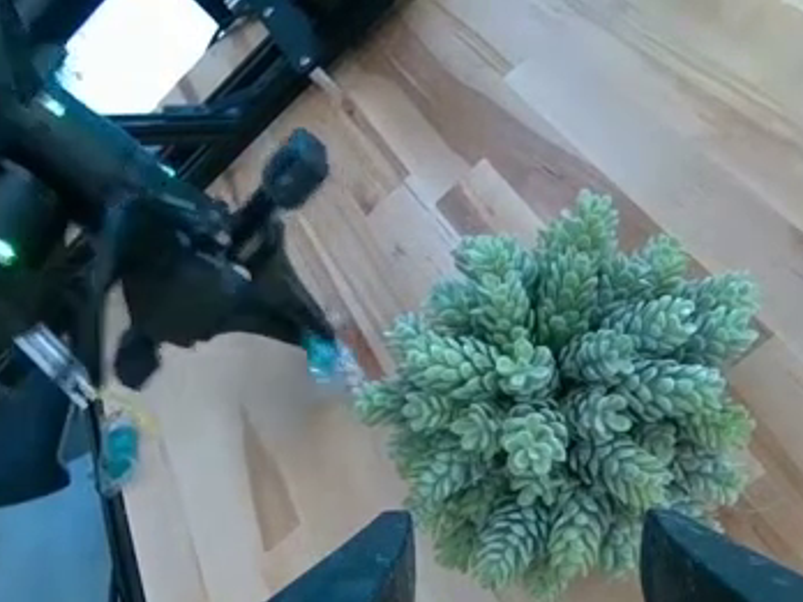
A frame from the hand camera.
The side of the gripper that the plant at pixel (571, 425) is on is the right.
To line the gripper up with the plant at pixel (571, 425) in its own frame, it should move 2.4 centimetres to the right and 3.6 centimetres down.
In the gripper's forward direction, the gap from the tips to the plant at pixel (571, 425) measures 13.8 centimetres.
